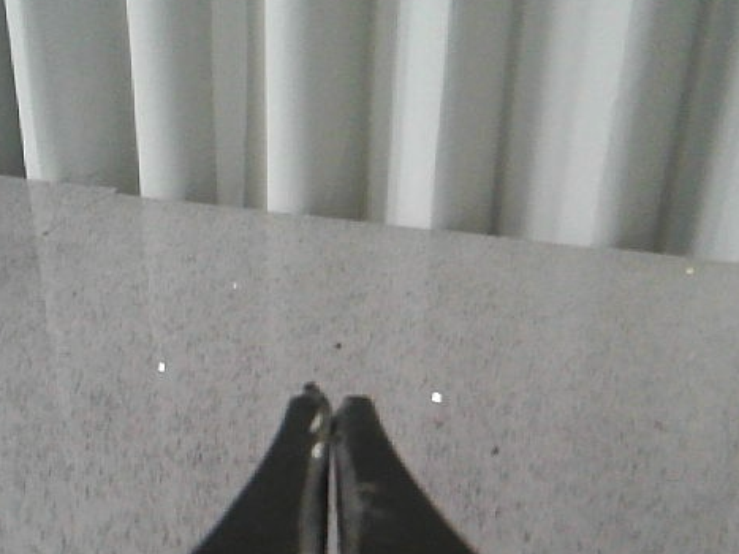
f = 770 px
The range from the camera to the bare speckled grey table located at <576, 398> is 433 millimetres.
The image puts the spot at <459, 375> at a depth of 445 millimetres.
In the depth comparison of the spot at <530, 396> and the spot at <314, 78>, the closer one is the spot at <530, 396>.
The spot at <178, 211> appears at a camera distance of 666 millimetres.
